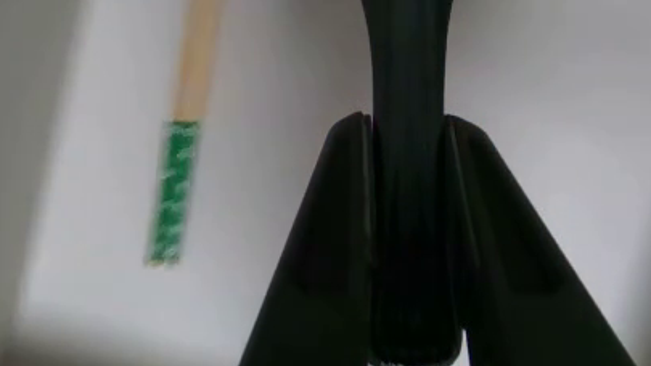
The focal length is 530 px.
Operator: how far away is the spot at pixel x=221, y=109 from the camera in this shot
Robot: 28 centimetres.
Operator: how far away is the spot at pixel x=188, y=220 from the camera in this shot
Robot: 29 centimetres.
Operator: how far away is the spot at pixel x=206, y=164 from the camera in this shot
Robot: 28 centimetres.
